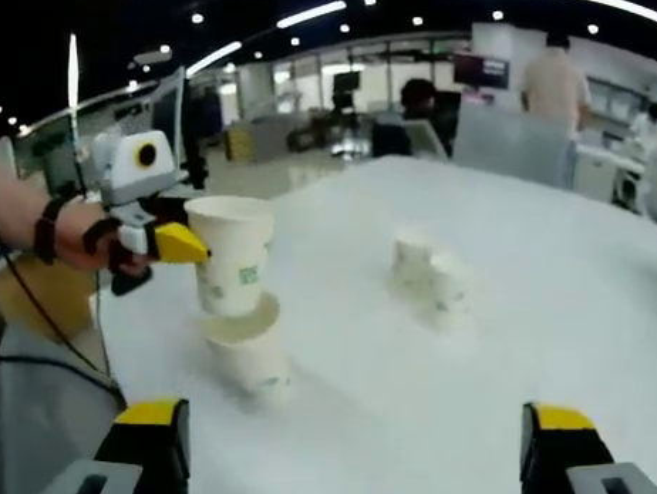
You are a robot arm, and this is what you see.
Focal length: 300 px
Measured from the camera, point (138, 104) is 459.9 cm away.
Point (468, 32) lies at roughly 380.0 cm from the camera.
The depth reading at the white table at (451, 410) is 24.0 cm.
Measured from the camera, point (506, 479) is 16.3 cm away.
